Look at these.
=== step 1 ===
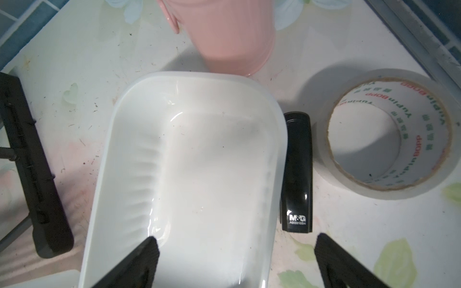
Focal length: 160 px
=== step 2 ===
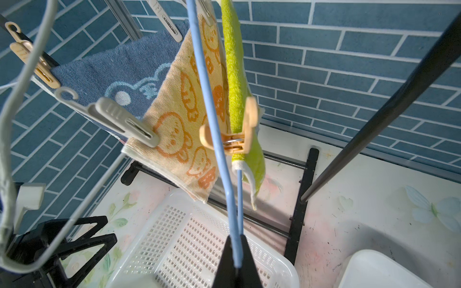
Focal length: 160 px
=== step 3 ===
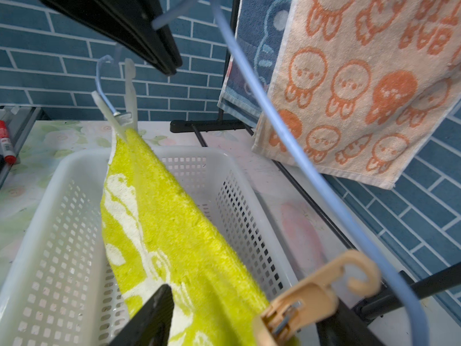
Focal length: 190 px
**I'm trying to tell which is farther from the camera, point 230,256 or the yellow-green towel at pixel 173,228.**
the yellow-green towel at pixel 173,228

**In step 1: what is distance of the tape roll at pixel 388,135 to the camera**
roughly 151 mm

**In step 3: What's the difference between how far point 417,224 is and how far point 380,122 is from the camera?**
roughly 123 mm

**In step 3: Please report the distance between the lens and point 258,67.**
roughly 372 mm

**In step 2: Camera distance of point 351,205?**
roughly 428 mm

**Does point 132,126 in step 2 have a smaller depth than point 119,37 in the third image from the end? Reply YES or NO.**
YES

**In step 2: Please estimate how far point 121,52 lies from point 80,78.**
roughly 75 mm

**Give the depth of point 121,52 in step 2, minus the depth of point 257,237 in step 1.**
92 mm

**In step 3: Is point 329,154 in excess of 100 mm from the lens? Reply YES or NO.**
YES

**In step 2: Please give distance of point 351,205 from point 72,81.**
roughly 639 mm

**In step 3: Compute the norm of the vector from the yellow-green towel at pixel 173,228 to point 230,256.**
roughly 56 mm

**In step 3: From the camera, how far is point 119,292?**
roughly 266 mm

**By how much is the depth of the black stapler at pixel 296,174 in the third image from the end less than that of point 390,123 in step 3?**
149 mm

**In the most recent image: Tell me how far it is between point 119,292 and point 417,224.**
roughly 574 mm

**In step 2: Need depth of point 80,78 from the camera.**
roughly 258 mm

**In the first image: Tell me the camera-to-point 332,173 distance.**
roughly 127 mm

